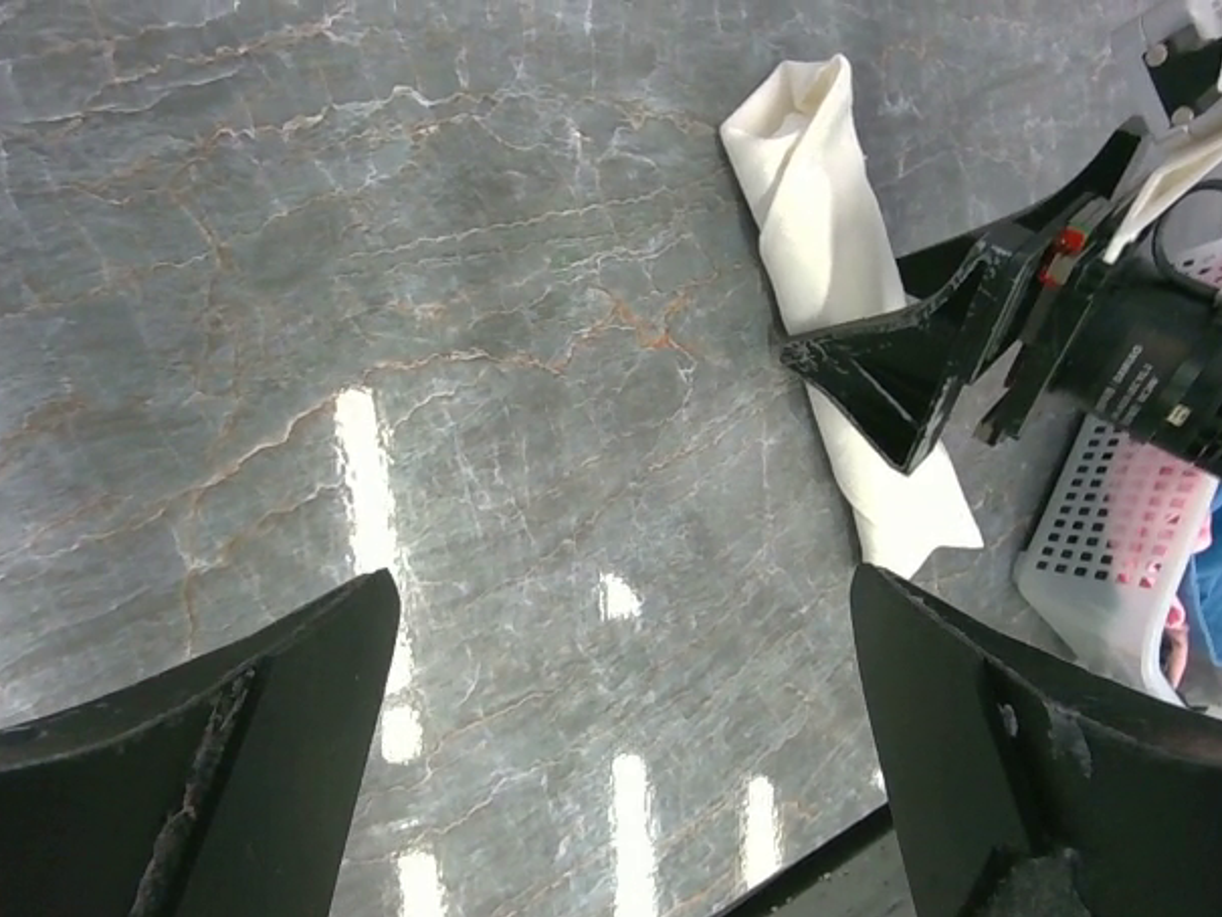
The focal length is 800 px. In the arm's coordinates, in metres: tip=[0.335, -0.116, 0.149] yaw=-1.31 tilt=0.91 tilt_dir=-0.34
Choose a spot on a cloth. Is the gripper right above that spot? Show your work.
Cloth: at (788, 140)
Where the gripper would land: (376, 486)
Error right in the picture ≈ 0.154 m
Error up in the picture ≈ 0.123 m
Picture right, in the arm's axes = (cos(yaw), sin(yaw)) = (cos(-1.31), sin(-1.31)) = (0.258, -0.966)
Picture up, in the arm's axes = (-sin(yaw), cos(yaw)) = (0.966, 0.258)
Move = error right · picture right + error up · picture up = 0.154 · (0.258, -0.966) + 0.123 · (0.966, 0.258) = (0.159, -0.117) m
Goal = tip + move = (0.335, -0.116) + (0.159, -0.117) = (0.494, -0.233) m
Distance to move = √(0.159² + (-0.117)²) = 0.197 m
Lined up (within 0.02 m)? 0.197 ≥ 0.02, so no
